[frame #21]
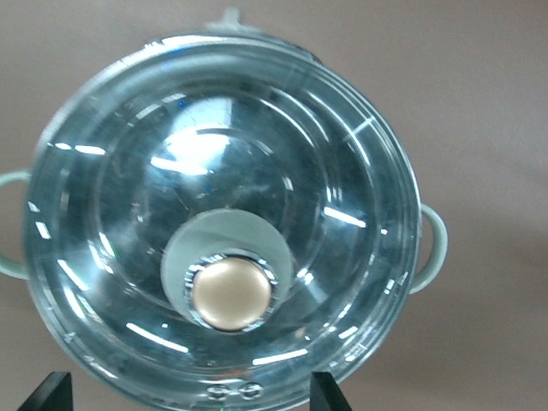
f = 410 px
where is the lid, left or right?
Left.
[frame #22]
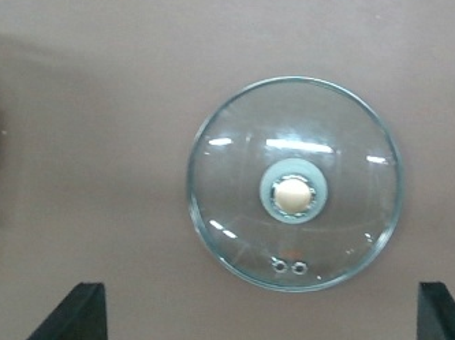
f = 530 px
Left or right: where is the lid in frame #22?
Right.
